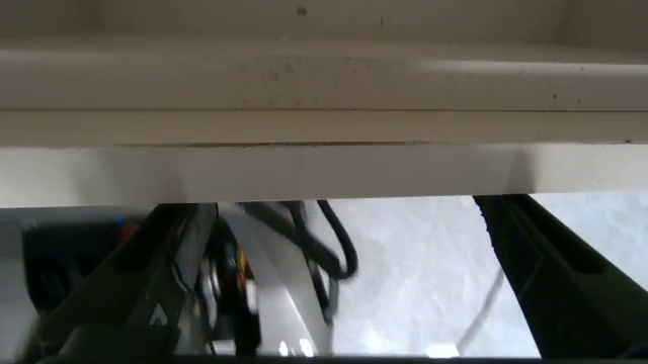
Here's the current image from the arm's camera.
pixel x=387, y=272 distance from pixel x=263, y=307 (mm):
515
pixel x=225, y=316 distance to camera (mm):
583
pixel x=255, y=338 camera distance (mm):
601
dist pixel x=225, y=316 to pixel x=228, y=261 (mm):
124
